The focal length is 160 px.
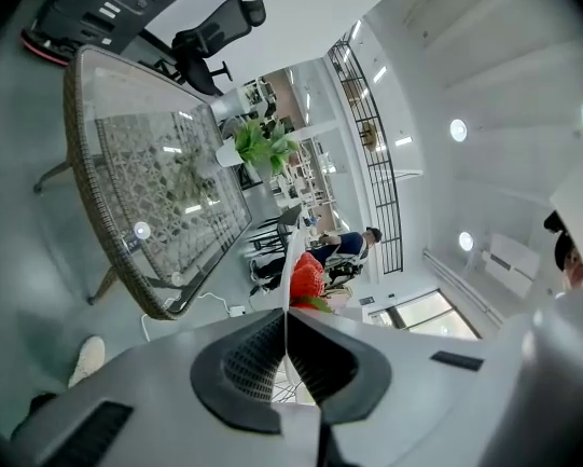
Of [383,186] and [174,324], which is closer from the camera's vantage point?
[174,324]

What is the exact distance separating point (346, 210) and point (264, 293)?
13.945 feet

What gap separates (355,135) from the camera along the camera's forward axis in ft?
13.089

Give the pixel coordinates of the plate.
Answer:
(288,271)

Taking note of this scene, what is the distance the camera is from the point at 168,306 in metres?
0.245

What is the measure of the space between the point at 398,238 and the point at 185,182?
618.1 centimetres

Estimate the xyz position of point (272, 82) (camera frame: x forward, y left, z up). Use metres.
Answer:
(5.115, 0.711, 6.130)

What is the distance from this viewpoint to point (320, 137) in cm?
486.8

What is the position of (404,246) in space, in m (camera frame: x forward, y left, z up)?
(5.236, -4.070, -0.476)

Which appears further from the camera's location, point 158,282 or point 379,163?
point 379,163

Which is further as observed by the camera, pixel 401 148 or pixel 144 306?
pixel 401 148

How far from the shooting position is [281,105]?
5506 mm

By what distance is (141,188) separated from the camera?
0.826 feet

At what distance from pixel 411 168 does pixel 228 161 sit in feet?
19.934

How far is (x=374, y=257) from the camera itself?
16.953 feet

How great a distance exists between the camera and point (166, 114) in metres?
0.336

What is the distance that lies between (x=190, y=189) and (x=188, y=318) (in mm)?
952

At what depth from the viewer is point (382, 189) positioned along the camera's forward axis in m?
4.632
